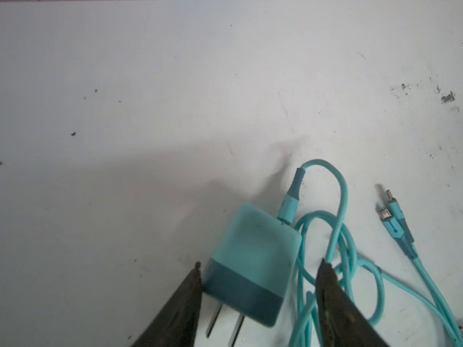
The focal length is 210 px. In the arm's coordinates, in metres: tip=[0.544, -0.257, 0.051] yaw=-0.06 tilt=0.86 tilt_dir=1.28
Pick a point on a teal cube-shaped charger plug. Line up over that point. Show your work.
Teal cube-shaped charger plug: pixel (248, 272)
Going straight down, the gripper lands at: (256, 278)
Error right in the image ~ -0.003 m
Error up in the image ~ 0.002 m
Image right, in the arm's axes = (cos(yaw), sin(yaw)) = (cos(-0.06), sin(-0.06)) = (0.998, -0.060)
Image up, in the arm's axes = (-sin(yaw), cos(yaw)) = (0.060, 0.998)
Move = error right * image right + error up * image up = -0.003 * (0.998, -0.060) + 0.002 * (0.060, 0.998) = (-0.003, 0.002) m
New position = tip + move = (0.544, -0.257) + (-0.003, 0.002) = (0.541, -0.255) m
Length of the move = sqrt((-0.003)**2 + 0.002**2) = 0.004 m
Lined up already (within 0.02 m)? 0.004 < 0.02, so yes
